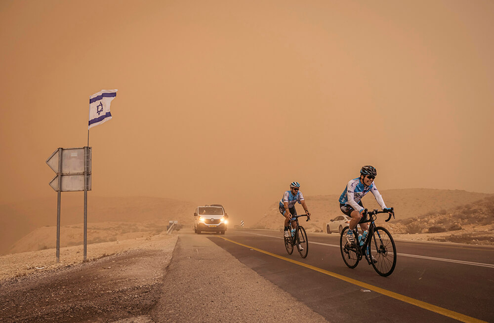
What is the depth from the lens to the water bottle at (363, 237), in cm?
692.6
